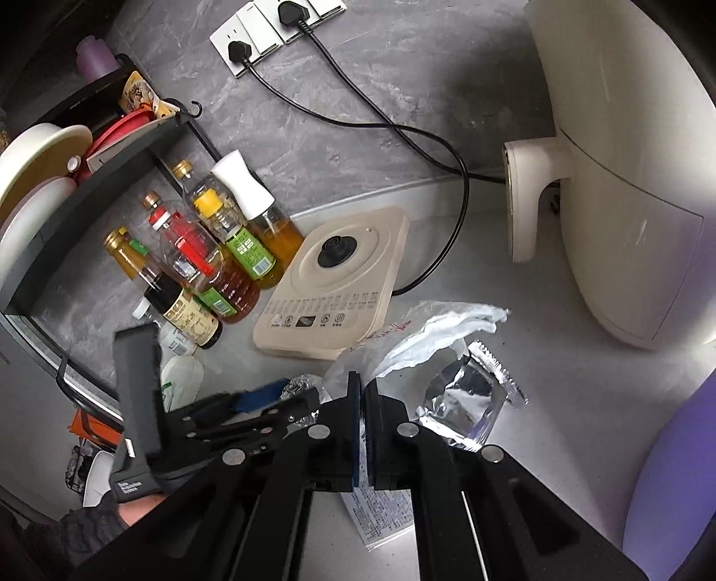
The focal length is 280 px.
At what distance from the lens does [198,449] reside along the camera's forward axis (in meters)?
0.123

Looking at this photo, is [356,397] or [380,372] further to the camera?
[380,372]

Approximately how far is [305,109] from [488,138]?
9.04 inches

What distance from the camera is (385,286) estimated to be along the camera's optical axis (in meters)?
0.273

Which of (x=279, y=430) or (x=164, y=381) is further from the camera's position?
(x=164, y=381)

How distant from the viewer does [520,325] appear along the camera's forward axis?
0.677 ft

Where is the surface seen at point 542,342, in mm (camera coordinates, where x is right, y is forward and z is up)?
(150, 187, -29)

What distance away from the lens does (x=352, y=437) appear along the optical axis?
0.263 ft

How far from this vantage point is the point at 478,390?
0.159 m

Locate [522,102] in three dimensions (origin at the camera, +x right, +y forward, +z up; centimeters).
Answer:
(18.1, 19.9, 22.5)

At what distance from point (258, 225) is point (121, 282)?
11.28 inches

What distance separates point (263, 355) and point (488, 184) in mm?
358

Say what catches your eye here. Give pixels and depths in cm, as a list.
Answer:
- plastic bag [420, 330]: 13.2 cm

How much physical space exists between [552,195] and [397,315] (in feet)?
0.813

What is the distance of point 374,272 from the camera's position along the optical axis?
292 mm

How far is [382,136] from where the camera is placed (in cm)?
29.7

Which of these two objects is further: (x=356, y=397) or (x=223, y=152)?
(x=223, y=152)

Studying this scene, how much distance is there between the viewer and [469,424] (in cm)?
14.8
